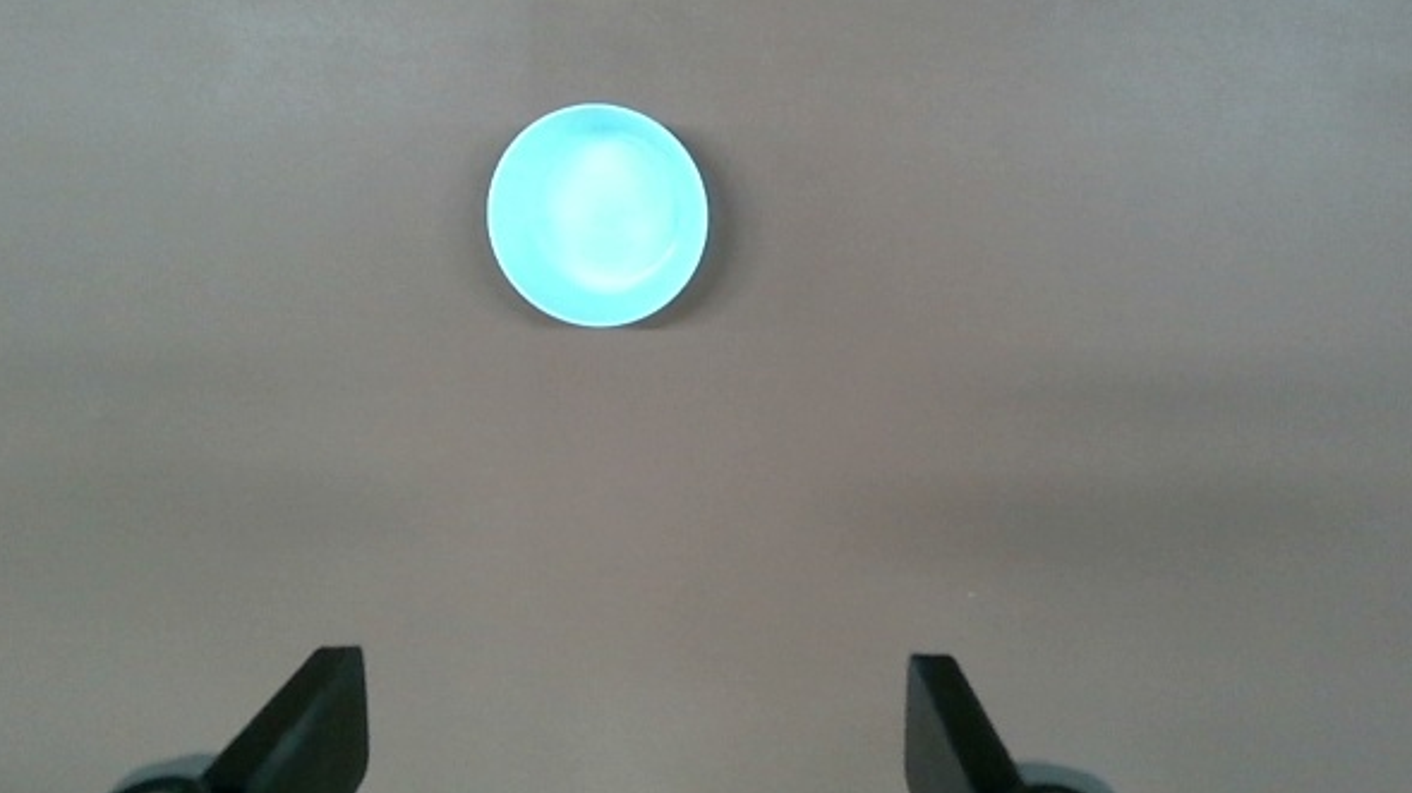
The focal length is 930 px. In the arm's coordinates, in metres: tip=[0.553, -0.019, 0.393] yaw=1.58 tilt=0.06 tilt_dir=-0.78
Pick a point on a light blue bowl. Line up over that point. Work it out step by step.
Light blue bowl: at (595, 200)
Spot straight below the gripper: (710, 331)
Gap right in the image: about -0.065 m
Gap up in the image: about 0.079 m
Image right, in the arm's axes = (cos(yaw), sin(yaw)) = (cos(1.58), sin(1.58)) = (-0.009, 1.000)
Image up, in the arm's axes = (-sin(yaw), cos(yaw)) = (-1.000, -0.009)
Move = gap right * image right + gap up * image up = -0.065 * (-0.009, 1.000) + 0.079 * (-1.000, -0.009) = (-0.078, -0.066) m
Target = tip + move = (0.553, -0.019) + (-0.078, -0.066) = (0.475, -0.085) m
Distance to move = sqrt((-0.078)^2 + (-0.066)^2) = 0.102 m
Lined up already (within 0.02 m)? 0.102 >= 0.02, so no
